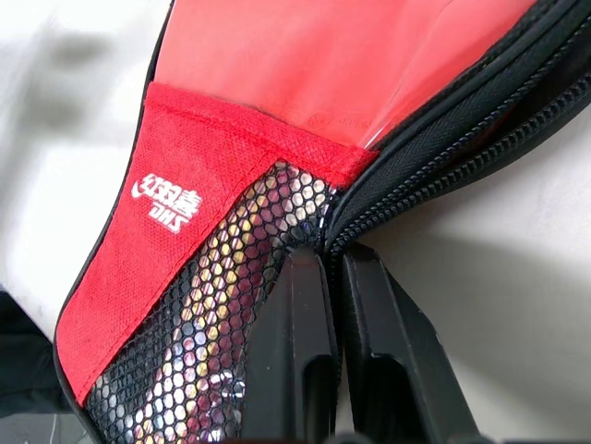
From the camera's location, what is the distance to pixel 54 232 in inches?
8.95

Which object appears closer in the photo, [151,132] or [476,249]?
[476,249]

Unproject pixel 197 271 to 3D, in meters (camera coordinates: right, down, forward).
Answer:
(-0.029, 0.015, 0.112)

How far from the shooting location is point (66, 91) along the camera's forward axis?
257mm

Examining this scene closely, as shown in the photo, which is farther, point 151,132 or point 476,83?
point 151,132

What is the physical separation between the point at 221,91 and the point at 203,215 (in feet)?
0.14

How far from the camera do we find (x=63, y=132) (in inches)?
9.75

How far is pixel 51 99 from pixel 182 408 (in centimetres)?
26.1

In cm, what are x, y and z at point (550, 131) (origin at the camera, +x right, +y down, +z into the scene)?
(6.1, -2.1, 8.4)

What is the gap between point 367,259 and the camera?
0.258 feet

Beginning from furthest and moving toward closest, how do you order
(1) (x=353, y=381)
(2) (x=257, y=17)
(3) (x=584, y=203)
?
(2) (x=257, y=17), (3) (x=584, y=203), (1) (x=353, y=381)

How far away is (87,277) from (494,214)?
0.505ft

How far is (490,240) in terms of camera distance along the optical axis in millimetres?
97

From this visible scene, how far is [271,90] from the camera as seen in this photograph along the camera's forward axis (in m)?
0.11

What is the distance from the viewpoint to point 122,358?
5.08 inches

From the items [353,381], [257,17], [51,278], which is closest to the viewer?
[353,381]

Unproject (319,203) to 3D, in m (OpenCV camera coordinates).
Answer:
(0.007, -0.004, 0.091)

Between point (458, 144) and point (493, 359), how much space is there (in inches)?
2.27

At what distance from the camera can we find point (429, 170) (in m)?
0.08

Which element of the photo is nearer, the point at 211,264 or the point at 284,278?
the point at 284,278

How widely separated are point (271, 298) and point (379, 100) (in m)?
0.06

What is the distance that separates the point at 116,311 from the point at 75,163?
5.56 inches

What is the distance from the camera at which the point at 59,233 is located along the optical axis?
224 millimetres
